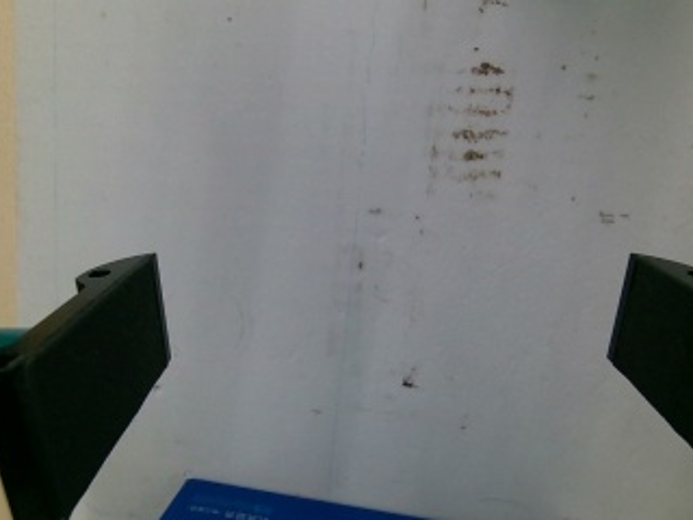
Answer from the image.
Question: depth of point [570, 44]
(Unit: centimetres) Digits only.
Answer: 24.4

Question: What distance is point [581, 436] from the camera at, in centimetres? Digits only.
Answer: 27.4

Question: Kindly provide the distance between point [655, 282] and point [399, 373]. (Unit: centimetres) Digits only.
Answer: 20.0

